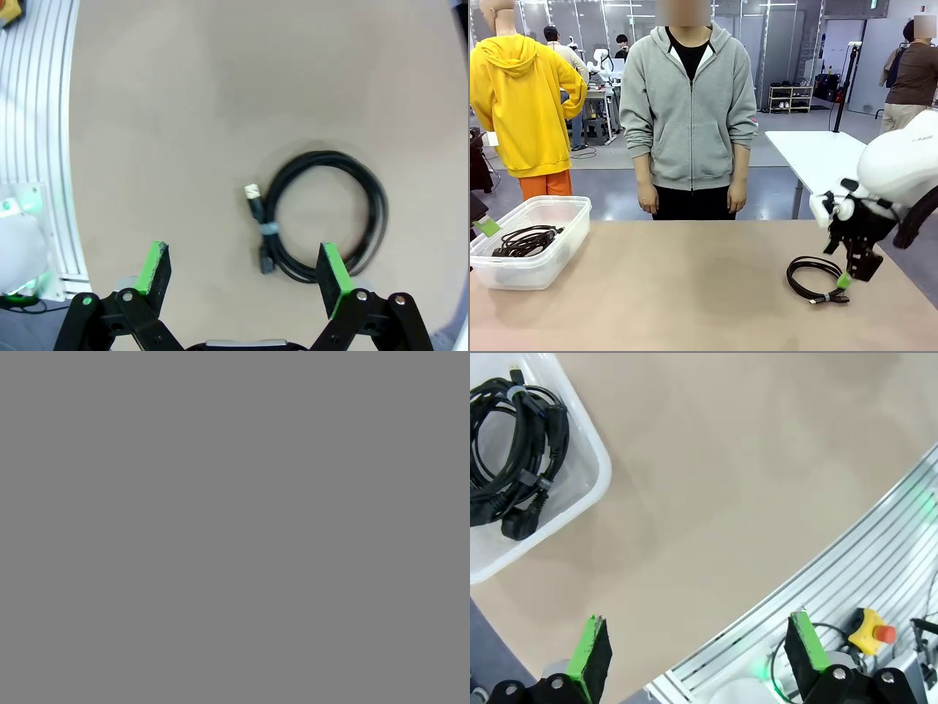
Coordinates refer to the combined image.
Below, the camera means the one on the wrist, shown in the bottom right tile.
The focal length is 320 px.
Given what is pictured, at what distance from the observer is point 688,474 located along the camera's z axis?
1.331 feet

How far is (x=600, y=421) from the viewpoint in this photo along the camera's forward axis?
0.379m

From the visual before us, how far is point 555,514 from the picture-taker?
1.211 feet

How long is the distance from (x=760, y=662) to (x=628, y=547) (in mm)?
382

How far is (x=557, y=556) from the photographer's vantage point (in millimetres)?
375

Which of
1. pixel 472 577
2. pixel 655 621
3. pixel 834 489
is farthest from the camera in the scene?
pixel 834 489

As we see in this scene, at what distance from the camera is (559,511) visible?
37.0 centimetres

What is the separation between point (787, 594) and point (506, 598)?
0.497 metres

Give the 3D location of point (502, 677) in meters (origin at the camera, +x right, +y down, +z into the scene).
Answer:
(-0.934, 0.682, 1.152)

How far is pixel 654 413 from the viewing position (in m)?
0.393

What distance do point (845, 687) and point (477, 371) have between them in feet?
1.690

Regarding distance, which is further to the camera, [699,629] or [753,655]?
[753,655]

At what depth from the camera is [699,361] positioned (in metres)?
0.402

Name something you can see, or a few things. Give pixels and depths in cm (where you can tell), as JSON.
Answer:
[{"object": "ribbed metal rail", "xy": [874, 550], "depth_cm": 64.9}, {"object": "clear plastic bin", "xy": [597, 468]}]

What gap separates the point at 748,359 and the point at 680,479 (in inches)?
8.10

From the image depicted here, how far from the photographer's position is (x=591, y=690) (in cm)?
10.3

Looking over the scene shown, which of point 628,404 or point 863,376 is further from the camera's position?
point 863,376

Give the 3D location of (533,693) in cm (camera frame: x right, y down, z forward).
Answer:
(-5.7, 5.5, 8.6)
